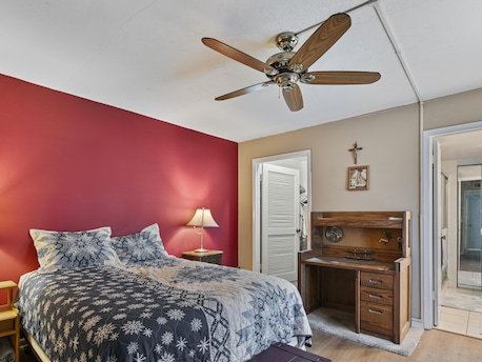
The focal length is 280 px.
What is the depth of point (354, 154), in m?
3.580
